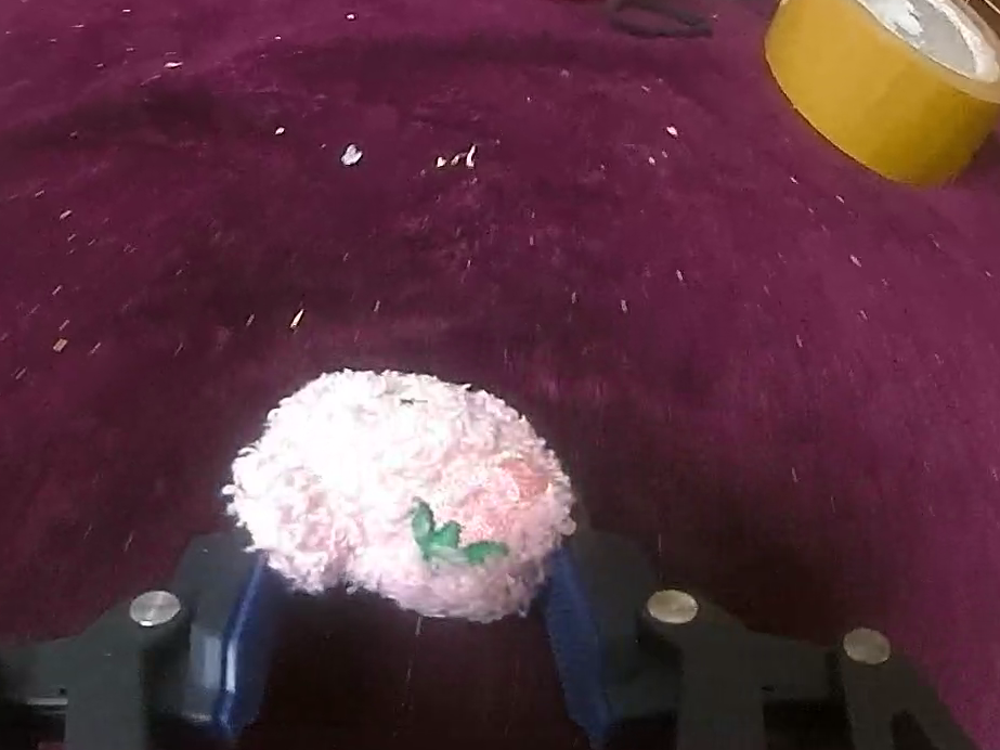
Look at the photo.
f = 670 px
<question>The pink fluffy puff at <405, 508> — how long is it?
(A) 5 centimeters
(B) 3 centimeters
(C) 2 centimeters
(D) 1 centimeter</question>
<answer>(A) 5 centimeters</answer>
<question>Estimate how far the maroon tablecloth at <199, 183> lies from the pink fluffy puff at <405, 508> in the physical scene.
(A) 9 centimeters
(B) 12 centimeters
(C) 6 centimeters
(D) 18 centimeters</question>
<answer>(B) 12 centimeters</answer>
